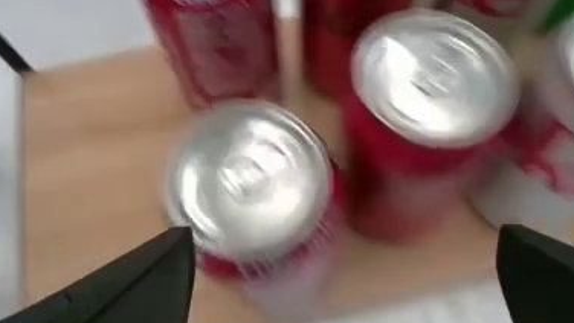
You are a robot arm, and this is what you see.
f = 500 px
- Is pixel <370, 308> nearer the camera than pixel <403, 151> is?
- No.
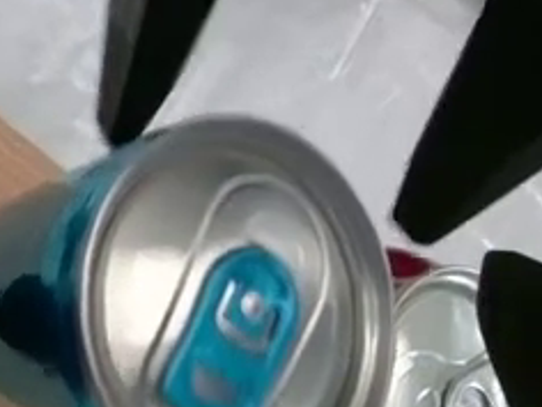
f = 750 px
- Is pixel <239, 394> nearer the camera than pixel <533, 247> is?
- Yes.
